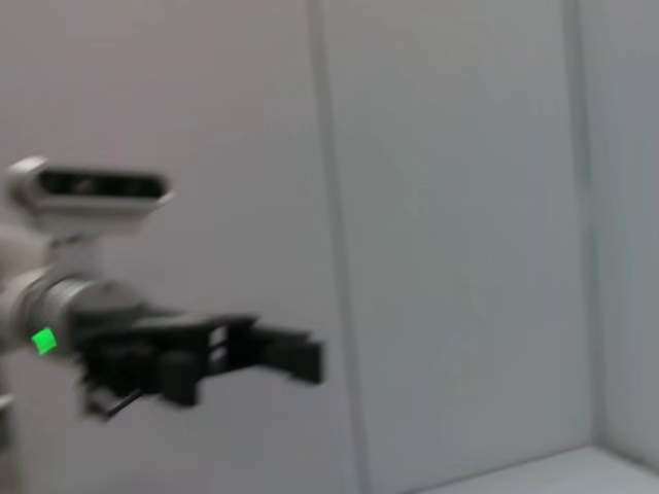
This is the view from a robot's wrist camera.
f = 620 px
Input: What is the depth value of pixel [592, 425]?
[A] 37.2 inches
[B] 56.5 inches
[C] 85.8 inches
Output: [A] 37.2 inches
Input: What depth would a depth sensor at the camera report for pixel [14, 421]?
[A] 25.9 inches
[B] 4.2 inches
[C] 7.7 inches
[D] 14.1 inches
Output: [A] 25.9 inches
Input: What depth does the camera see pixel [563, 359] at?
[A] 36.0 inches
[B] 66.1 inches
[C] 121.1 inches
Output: [A] 36.0 inches
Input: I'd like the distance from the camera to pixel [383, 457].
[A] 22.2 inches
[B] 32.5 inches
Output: [B] 32.5 inches
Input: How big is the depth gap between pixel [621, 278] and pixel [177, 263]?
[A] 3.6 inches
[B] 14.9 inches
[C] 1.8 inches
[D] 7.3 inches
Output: [D] 7.3 inches
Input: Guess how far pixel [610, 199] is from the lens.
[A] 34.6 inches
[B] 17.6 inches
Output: [A] 34.6 inches
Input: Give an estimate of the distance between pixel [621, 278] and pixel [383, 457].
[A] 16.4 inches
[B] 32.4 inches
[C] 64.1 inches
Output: [A] 16.4 inches
